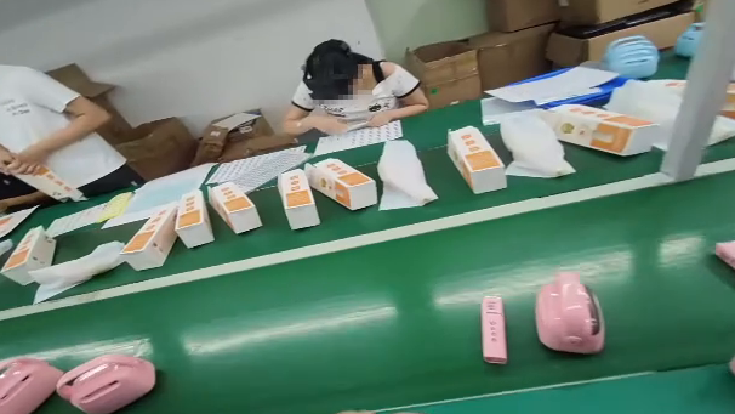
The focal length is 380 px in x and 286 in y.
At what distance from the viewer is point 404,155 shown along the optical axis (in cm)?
100.9

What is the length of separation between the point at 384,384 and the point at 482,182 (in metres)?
0.569

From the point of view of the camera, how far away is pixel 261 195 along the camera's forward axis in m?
1.099

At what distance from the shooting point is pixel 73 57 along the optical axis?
2.996m

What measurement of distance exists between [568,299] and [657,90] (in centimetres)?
86.9

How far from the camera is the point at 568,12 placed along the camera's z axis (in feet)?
7.629

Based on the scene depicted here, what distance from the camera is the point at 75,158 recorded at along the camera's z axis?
57.69 inches

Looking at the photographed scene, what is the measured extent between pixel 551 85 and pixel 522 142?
16.35 inches

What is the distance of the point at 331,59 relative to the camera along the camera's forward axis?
1.192m

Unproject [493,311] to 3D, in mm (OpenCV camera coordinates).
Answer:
(189, 209, 598)

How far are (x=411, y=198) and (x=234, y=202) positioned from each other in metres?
0.477

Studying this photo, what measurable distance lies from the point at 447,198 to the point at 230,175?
2.618 feet

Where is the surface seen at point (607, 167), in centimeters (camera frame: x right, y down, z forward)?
(53.1, -11.7, 87.4)

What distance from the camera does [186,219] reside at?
1.010m

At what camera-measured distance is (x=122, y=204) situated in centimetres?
144.0

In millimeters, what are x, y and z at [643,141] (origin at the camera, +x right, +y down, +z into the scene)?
(619, -197, 887)

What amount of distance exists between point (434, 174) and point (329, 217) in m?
0.313

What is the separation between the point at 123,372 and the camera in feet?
2.029
